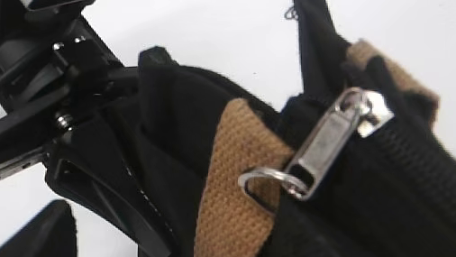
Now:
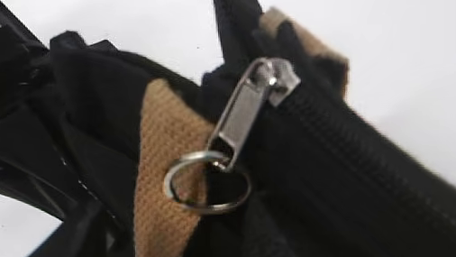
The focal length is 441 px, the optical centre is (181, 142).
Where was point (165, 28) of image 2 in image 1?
[223, 55]
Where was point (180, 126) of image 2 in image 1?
[257, 146]
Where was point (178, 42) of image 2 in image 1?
[235, 70]
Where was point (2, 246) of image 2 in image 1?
hidden
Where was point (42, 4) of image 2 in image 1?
[106, 24]
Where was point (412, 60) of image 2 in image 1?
out of view
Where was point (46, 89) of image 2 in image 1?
[118, 101]
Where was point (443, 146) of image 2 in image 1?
out of view
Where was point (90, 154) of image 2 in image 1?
[159, 166]
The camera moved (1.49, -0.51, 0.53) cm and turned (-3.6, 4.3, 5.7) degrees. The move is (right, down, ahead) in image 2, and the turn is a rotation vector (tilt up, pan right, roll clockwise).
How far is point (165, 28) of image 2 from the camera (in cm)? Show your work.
Same point in image 1: (223, 55)
Lens distortion: small
With the camera's turn undone = (223, 55) rotated by (3.6, -4.3, -5.7) degrees = (180, 24)
Parallax in x = 180 - 165 = 15 px
Pixels from centre = 180 - 181 = -1 px
Depth = (focal length * move right - pixels from centre * move ahead) / parallax = (441 * 1.49 - (-1) * 0.53) / 15 = (657.09 - (-0.53)) / 15 = 657.62 / 15 = 43.8 cm
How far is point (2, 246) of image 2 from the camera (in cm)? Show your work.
Same point in image 1: hidden, so can't triangulate
Estimated depth ≈ 34.0 cm
